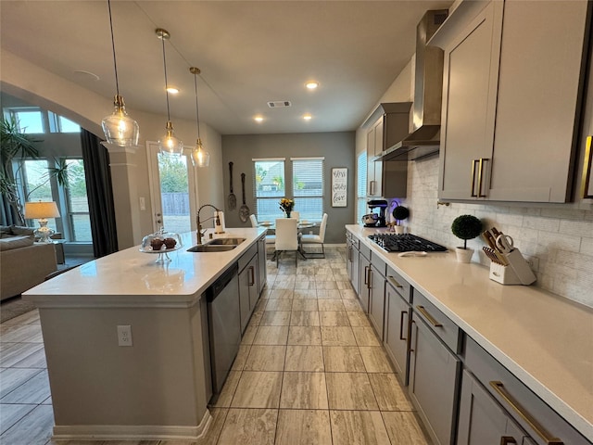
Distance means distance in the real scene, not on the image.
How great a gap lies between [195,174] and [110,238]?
2.28 m

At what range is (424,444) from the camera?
141cm

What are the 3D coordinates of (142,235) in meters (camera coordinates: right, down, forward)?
(-2.82, 0.23, 4.52)

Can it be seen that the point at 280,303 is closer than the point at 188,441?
No

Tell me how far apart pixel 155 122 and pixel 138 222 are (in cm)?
187

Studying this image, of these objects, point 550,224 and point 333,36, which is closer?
point 550,224

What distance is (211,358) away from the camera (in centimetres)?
163

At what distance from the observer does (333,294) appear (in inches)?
138

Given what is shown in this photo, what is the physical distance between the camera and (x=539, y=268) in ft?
4.35

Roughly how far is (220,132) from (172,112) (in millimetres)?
1525

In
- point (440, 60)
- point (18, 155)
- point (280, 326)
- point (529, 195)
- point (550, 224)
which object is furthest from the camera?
point (18, 155)

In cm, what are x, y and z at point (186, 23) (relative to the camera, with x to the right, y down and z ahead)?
(-96, -173, 215)

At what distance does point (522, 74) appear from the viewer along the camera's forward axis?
3.48 feet

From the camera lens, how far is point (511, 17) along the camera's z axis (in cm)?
110

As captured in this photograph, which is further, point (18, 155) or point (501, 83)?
point (18, 155)

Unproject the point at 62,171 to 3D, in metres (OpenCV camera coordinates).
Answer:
(-5.36, -1.18, 5.66)

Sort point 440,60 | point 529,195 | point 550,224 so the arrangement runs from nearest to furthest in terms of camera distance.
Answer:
point 529,195 → point 550,224 → point 440,60

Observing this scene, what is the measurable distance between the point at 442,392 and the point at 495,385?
438 mm

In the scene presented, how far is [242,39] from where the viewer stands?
2385mm

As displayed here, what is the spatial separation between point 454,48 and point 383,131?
1.28 meters

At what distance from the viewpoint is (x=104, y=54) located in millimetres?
2617

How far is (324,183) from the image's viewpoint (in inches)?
244

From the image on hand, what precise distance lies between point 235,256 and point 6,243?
3.55 m
